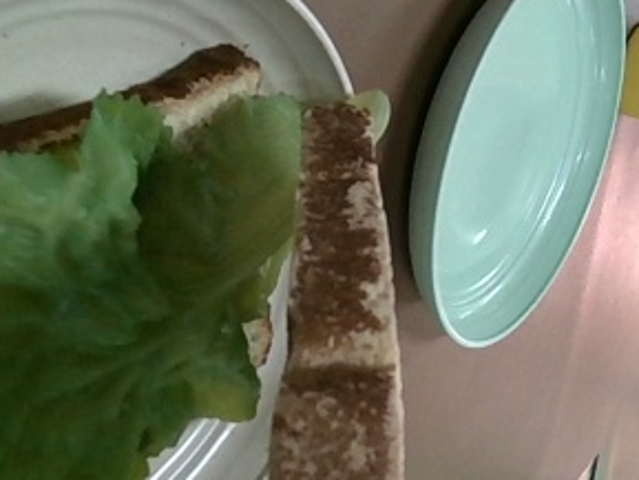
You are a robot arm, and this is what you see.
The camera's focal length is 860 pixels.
<question>What depth does the camera see the lettuce leaf seen at <43, 341> at (cm)?</question>
<answer>18.1 cm.</answer>
<question>Which is nearer to us in this shot, the point at <89, 133> or the point at <542, 335>?</question>
<answer>The point at <89, 133>.</answer>
<question>Of the point at <496, 18> and the point at <357, 209>, which one is farther from the camera?</question>
<answer>The point at <496, 18>.</answer>
<question>What distance separates the point at <140, 439> from the camera (cm)?</question>
<answer>20.0 cm.</answer>
